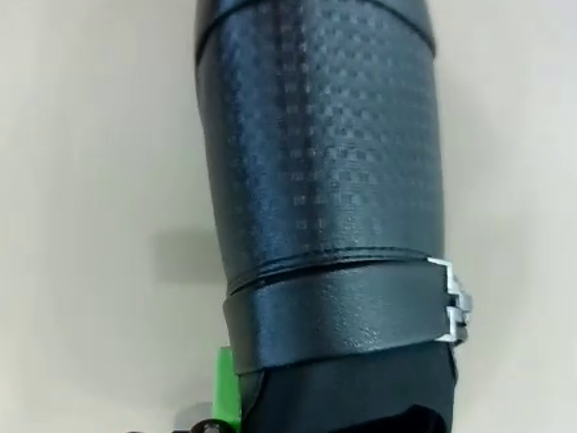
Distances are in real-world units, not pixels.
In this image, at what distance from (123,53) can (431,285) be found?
0.158 m

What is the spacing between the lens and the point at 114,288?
0.741 ft

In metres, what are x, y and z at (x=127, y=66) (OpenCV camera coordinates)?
(-0.068, -0.066, 0.192)

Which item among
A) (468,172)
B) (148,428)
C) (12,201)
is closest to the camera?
(12,201)

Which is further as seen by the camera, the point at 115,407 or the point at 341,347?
the point at 115,407

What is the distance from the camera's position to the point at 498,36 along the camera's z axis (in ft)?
0.688

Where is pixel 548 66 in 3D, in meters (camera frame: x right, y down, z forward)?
(0.138, -0.079, 0.218)

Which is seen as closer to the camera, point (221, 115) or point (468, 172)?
point (221, 115)

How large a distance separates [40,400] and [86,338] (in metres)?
0.060

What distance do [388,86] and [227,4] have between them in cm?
4.5

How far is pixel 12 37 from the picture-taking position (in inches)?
7.00

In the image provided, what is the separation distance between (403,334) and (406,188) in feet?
0.109

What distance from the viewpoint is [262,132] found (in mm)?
109

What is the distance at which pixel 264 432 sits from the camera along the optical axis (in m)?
0.100

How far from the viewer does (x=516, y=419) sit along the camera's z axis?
1.003 feet

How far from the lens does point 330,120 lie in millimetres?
106

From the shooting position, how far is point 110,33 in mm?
185

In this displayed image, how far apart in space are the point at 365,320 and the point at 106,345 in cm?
18.4

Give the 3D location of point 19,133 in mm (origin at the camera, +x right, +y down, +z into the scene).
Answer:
(-123, -40, 193)

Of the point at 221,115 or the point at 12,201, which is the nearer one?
the point at 221,115

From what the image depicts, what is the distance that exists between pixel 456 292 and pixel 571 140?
18.2 cm

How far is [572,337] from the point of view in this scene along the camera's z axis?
0.939ft

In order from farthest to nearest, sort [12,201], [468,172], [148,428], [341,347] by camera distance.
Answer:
1. [148,428]
2. [468,172]
3. [12,201]
4. [341,347]
